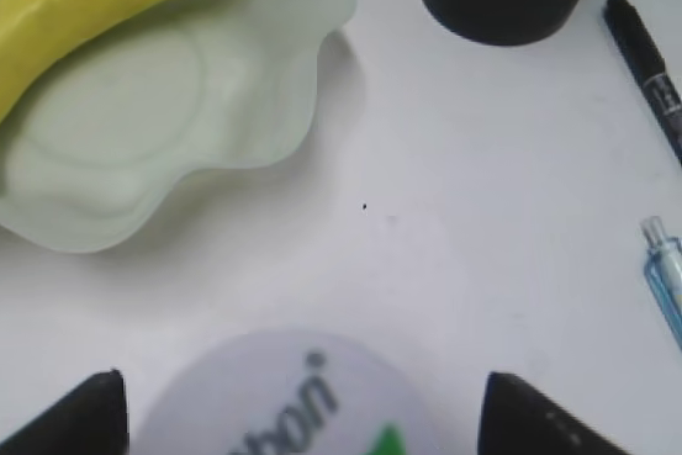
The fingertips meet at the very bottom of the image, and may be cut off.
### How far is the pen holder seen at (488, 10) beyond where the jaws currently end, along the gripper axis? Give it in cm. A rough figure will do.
20 cm

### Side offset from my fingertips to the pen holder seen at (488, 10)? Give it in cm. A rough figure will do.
9 cm to the right

